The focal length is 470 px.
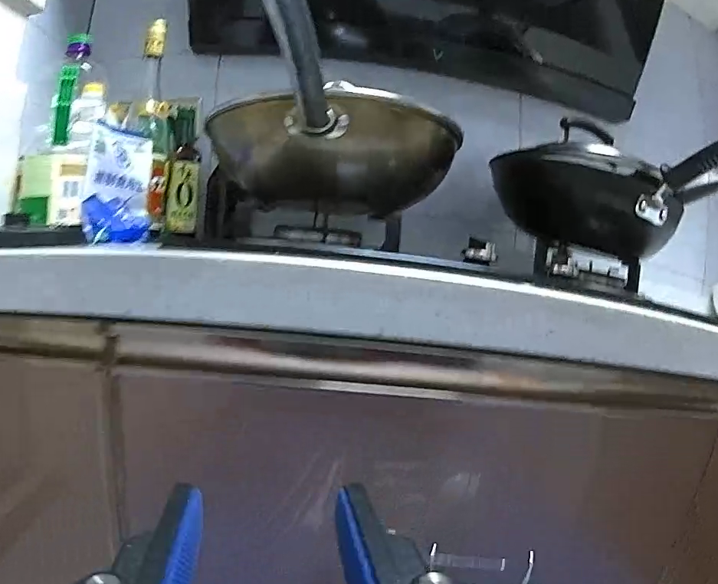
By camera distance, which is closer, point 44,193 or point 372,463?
point 372,463

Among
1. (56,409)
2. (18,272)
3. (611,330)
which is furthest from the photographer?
(611,330)

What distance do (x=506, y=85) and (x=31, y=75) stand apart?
2.791 ft

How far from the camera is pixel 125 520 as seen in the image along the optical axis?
0.994ft

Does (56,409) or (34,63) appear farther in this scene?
(34,63)

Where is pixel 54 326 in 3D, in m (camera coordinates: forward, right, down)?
(0.281, -0.212, 0.018)

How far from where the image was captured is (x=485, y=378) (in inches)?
12.56

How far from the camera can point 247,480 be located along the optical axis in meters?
0.31

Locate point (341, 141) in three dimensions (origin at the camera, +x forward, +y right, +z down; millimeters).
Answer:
(472, -14, -156)

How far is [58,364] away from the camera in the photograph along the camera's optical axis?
284 mm

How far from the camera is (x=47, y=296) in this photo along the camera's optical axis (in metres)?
0.27

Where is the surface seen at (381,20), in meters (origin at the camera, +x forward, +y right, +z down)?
(0.747, 0.061, -0.490)

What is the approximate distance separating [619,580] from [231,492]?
1.339 feet

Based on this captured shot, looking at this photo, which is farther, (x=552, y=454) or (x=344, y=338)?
(x=552, y=454)

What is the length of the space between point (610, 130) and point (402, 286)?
0.89 meters

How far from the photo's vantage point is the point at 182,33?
0.79m

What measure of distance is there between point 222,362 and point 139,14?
0.86m

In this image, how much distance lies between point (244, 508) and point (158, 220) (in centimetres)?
43.9

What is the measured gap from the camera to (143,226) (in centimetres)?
56.2

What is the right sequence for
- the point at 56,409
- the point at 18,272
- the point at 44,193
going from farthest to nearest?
the point at 44,193, the point at 56,409, the point at 18,272

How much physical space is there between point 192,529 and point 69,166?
1.655 ft

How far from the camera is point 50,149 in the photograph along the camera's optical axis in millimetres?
444

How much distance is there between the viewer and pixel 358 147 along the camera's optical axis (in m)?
0.48
